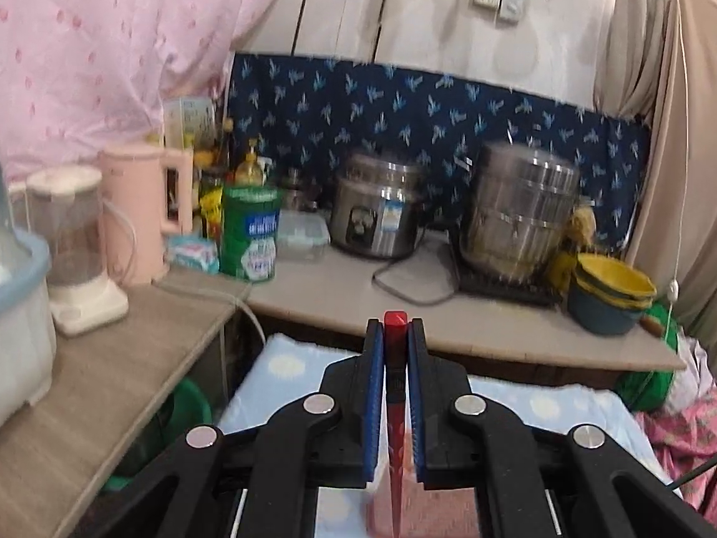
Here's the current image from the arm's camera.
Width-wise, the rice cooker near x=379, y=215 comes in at 9 in.
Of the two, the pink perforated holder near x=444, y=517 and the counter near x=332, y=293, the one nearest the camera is the pink perforated holder.
